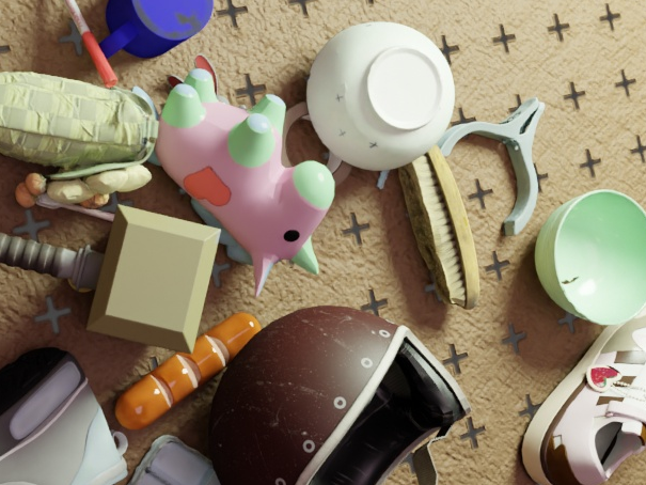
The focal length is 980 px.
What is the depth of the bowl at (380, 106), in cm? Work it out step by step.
Edges: (306, 98), (455, 99)
True size across the line of sight ≈ 14.9 cm
Size in the image = √((455 - 306)² + (99 - 98)²) = 149 px
Depth = focal length · true size / size in the image = 980 · 14.9 / 149 = 98.0 cm
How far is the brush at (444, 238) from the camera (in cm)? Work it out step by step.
Edges: (421, 156), (466, 308)
True size across the line of sight ≈ 16.9 cm
Size in the image = √((466 - 421)² + (308 - 156)²) = 159 px
Depth = focal length · true size / size in the image = 980 · 16.9 / 159 = 104.2 cm
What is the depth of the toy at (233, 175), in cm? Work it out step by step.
Edges: (177, 82), (318, 272)
True size across the line of sight ≈ 22.4 cm
Size in the image = √((318 - 177)² + (272 - 82)²) = 237 px
Depth = focal length · true size / size in the image = 980 · 22.4 / 237 = 92.6 cm
